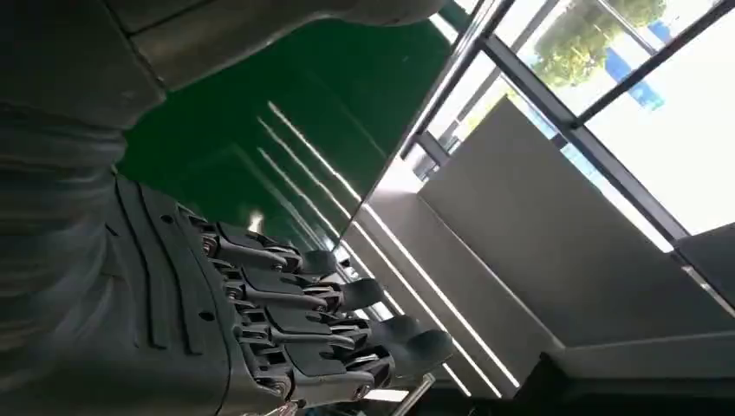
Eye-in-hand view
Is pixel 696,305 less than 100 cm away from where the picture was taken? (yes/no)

no

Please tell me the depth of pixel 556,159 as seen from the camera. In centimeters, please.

approximately 273.1 cm

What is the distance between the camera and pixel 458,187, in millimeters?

approximately 3447 mm

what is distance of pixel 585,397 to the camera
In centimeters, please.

approximately 330.8 cm

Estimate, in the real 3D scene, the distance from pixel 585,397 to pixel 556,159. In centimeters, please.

approximately 219.6 cm

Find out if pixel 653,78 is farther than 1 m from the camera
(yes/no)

yes

